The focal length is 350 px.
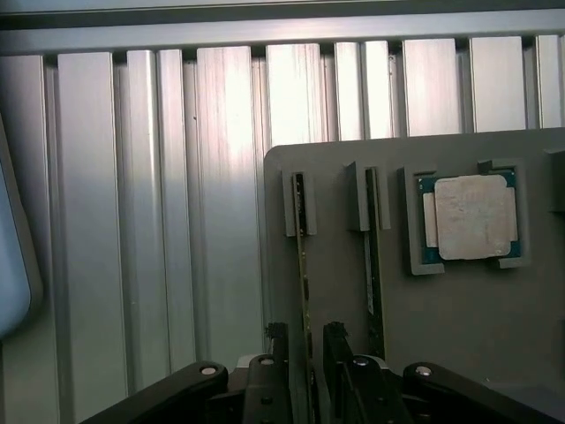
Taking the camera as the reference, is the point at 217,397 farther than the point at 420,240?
No

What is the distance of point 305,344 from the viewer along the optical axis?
17.6 centimetres

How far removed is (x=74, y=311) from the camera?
0.20 metres

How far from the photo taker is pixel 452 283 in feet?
0.63

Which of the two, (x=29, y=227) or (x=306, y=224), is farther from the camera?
(x=29, y=227)

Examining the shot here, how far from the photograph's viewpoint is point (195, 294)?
0.20 m

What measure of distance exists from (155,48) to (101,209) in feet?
0.33

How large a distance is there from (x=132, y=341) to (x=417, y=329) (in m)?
0.16

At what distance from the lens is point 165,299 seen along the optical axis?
0.20m

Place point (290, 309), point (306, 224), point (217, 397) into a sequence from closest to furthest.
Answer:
point (217, 397)
point (306, 224)
point (290, 309)

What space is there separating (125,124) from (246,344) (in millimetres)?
146

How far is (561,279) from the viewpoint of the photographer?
19.2cm

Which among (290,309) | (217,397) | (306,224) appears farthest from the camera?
(290,309)

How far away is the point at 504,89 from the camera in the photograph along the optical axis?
0.20m

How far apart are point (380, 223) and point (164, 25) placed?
0.17m

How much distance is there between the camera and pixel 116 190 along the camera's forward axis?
0.20 metres

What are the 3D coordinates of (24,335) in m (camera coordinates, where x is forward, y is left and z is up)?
(0.195, 0.146, -0.067)

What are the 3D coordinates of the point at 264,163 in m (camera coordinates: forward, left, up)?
(0.195, 0.010, 0.029)

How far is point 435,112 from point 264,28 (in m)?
0.11

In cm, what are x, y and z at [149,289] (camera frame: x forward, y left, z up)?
(19.8, 7.5, -4.2)

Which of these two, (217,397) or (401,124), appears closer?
(217,397)

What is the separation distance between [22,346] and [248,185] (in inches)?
6.21

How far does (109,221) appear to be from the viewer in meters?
0.20
